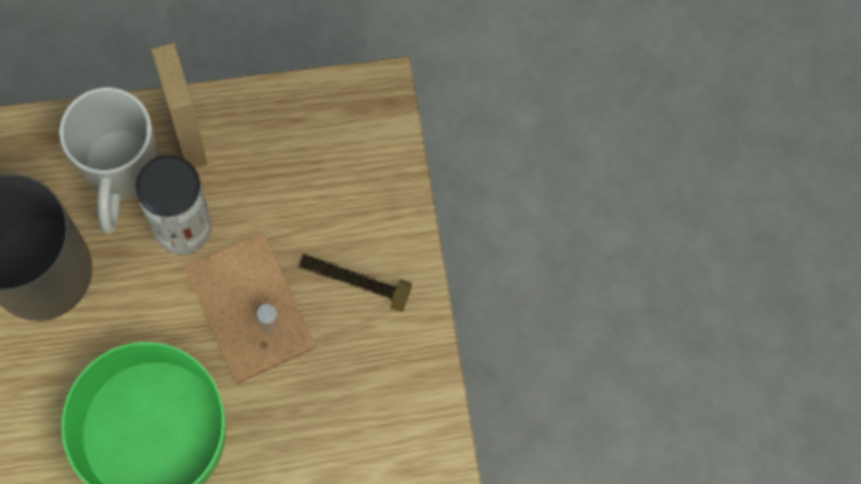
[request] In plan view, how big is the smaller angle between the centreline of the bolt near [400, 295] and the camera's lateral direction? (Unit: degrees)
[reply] 18
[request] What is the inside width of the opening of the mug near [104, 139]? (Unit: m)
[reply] 0.072
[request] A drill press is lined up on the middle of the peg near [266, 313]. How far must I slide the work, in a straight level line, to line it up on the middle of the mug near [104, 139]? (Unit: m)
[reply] 0.206
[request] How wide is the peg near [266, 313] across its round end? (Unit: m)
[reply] 0.017
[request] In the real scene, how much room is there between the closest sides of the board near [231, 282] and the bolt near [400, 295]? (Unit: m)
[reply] 0.014
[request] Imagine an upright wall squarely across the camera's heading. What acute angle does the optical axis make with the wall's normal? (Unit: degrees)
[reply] 74
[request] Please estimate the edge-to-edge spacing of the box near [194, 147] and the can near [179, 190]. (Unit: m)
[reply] 0.029
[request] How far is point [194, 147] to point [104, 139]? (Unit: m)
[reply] 0.106
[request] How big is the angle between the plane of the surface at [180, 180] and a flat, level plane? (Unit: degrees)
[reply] 0
